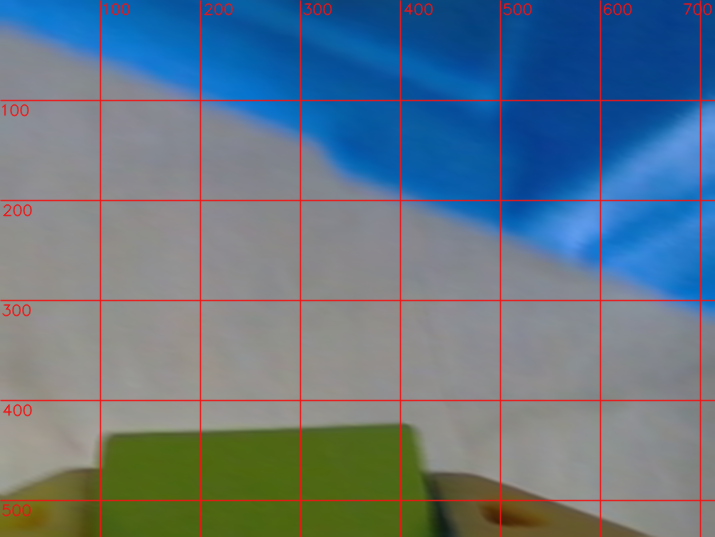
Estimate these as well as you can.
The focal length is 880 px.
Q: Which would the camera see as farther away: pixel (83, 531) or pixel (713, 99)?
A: Pixel (713, 99).
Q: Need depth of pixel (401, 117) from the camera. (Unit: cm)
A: About 14.1 cm.
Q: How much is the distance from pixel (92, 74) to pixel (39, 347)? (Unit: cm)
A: About 6.6 cm.
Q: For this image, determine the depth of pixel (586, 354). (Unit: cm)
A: About 21.3 cm.
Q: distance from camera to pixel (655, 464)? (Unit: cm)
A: About 22.1 cm.
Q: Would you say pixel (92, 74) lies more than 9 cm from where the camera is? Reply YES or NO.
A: YES.
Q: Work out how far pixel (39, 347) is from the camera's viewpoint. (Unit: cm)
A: About 20.4 cm.
